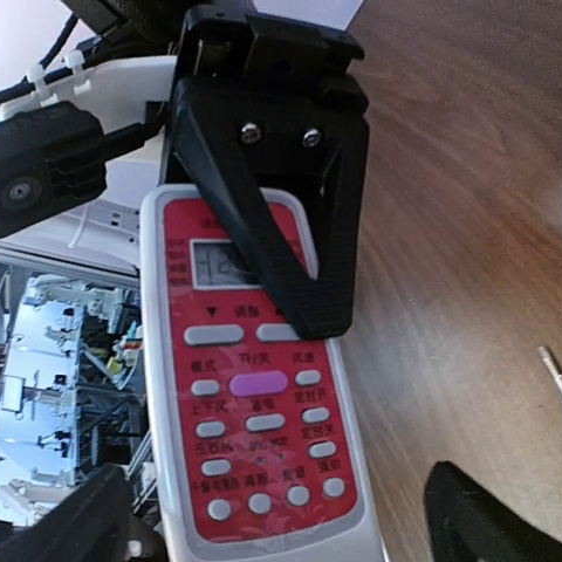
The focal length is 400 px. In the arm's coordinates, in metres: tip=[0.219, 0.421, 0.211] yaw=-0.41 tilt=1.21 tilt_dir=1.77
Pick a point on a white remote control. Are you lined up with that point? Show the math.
White remote control: pixel (262, 477)
Where the gripper would land if it went straight down: (279, 491)
Offset right in the picture ≈ 0.006 m (measured parallel to the ground, though from here the point appears left of the landing spot)
Offset up in the picture ≈ 0.004 m
Picture right, in the arm's axes = (cos(yaw), sin(yaw)) = (cos(-0.41), sin(-0.41)) = (0.917, -0.399)
Picture up, in the arm's axes = (-sin(yaw), cos(yaw)) = (0.399, 0.917)
Move = offset right * picture right + offset up * picture up = 0.006 * (0.917, -0.399) + 0.004 * (0.399, 0.917) = (0.007, 0.001) m
Goal = tip + move = (0.219, 0.421) + (0.007, 0.001) = (0.226, 0.422) m
Length of the move = sqrt(0.007^2 + 0.001^2) = 0.007 m
Lined up (within 0.02 m)? 0.007 < 0.02, so yes
